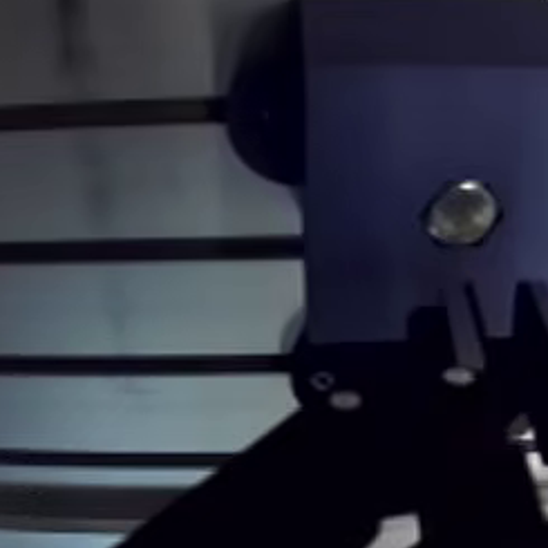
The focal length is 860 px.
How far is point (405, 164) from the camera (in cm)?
19.7
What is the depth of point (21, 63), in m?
0.249
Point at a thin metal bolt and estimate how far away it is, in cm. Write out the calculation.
Pixel: (461, 215)
Opposite edges: (437, 239), (488, 189)
Apparent size = √((488 − 437)² + (239 − 189)²) = 71 px
Actual size ≈ 1.7 cm
Depth = focal length × actual size ÷ apparent size = 860 × 1.7 ÷ 71 = 20.6 cm
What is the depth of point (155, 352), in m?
0.307
